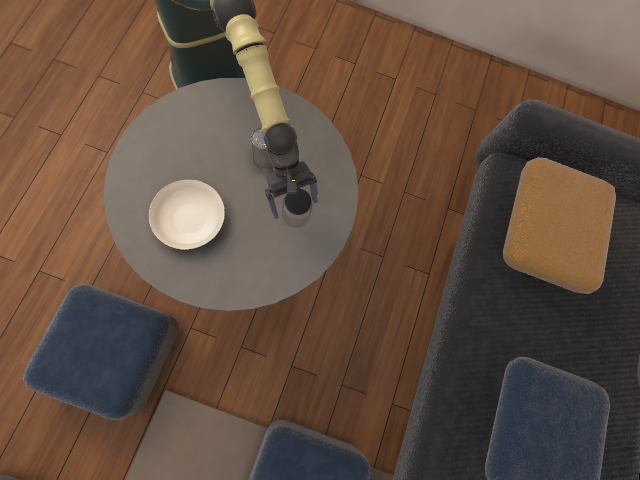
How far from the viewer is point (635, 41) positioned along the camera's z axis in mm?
2106

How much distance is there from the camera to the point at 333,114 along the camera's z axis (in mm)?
2251

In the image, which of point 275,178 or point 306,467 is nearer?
point 275,178

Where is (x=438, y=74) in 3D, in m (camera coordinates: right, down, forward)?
(0.673, -0.939, 2.395)

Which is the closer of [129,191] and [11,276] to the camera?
[129,191]

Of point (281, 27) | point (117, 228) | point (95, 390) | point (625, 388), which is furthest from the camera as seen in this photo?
point (281, 27)

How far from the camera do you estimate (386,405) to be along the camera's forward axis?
74.04 inches

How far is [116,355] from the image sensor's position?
1.558 metres

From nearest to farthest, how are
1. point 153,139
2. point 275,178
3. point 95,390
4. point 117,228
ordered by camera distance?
point 275,178 → point 117,228 → point 153,139 → point 95,390

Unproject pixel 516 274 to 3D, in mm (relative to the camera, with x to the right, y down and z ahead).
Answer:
(790, 139, 1697)

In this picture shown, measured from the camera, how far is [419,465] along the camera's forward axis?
149.2 cm

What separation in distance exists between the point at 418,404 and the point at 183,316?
1.067m

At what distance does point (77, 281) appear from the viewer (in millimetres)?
1881

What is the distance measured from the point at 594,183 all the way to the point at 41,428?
2.360 metres

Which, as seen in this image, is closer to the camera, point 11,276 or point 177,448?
point 177,448

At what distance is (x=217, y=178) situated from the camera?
4.437ft

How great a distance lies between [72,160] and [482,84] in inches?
87.02

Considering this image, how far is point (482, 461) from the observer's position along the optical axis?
4.893ft

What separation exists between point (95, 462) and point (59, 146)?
1436 millimetres

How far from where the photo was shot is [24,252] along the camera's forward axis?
1.890 metres

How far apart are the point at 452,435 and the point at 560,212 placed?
2.905 ft

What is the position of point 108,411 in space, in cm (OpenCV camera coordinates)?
(-75.8, 61.4, 151.1)

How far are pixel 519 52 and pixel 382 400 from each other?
6.689 ft
